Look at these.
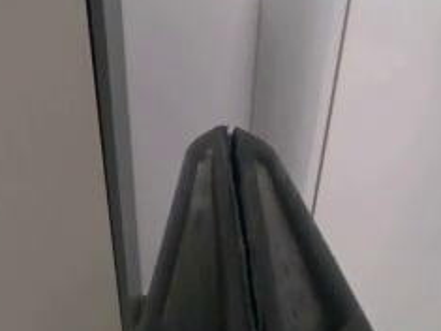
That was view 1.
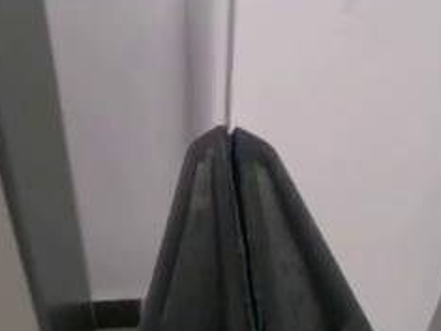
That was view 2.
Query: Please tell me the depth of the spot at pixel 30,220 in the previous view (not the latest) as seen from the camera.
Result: Approximately 23.5 inches
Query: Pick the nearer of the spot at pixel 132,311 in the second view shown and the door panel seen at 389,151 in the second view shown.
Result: The door panel seen at 389,151 in the second view shown
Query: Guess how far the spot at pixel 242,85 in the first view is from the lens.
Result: Approximately 34.4 inches
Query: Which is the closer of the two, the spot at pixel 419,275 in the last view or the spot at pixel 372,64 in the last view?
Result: The spot at pixel 372,64 in the last view
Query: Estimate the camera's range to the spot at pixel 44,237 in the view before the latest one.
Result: Approximately 24.1 inches
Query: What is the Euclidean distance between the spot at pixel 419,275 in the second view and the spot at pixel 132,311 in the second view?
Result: Approximately 23.1 inches
